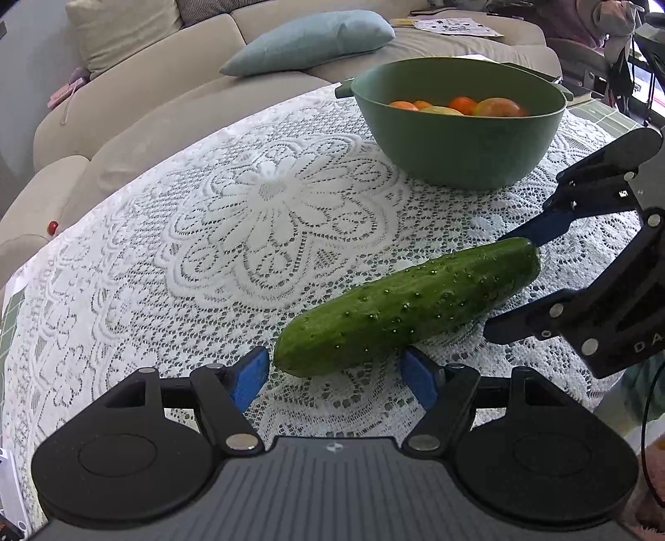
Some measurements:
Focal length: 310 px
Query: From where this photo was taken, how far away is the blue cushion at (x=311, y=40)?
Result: Roughly 0.595 m.
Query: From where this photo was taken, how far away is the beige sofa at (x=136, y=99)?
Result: Roughly 0.837 m.
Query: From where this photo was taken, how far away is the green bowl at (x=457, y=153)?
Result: Roughly 0.190 m.
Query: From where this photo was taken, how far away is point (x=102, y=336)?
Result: Roughly 0.221 m.
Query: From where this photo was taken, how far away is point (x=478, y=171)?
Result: Roughly 0.200 m.
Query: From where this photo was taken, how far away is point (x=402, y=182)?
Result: Roughly 0.264 m.
